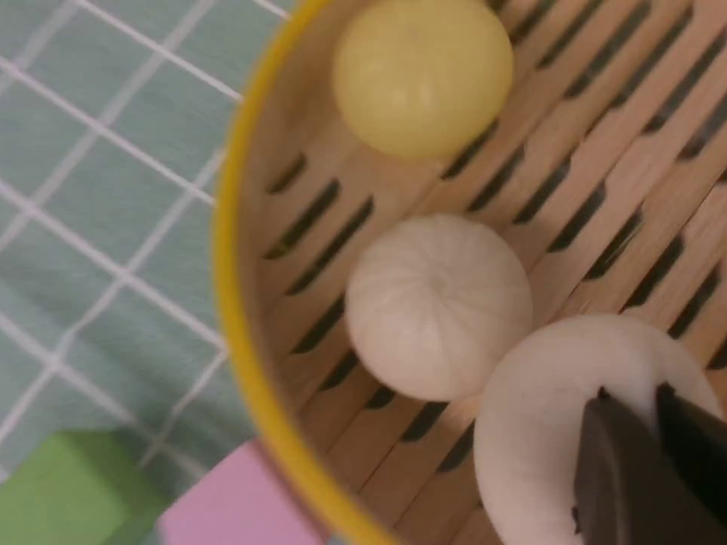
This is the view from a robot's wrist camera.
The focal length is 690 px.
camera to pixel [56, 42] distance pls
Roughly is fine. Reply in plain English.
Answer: From where the picture was taken, pixel [56, 42] is about 349 millimeters away.
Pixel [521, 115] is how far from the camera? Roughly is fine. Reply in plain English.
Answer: In camera coordinates, pixel [521, 115] has a depth of 244 millimeters.
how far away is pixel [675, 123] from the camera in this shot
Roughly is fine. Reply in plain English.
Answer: The depth of pixel [675, 123] is 239 millimeters.
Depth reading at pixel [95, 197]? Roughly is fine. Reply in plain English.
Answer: The depth of pixel [95, 197] is 316 millimeters.
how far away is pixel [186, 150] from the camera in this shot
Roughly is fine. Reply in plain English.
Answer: From the viewpoint of this photo, pixel [186, 150] is 314 millimeters away.
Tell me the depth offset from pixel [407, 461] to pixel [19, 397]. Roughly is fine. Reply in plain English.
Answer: The range offset of pixel [19, 397] beyond pixel [407, 461] is 78 millimeters.
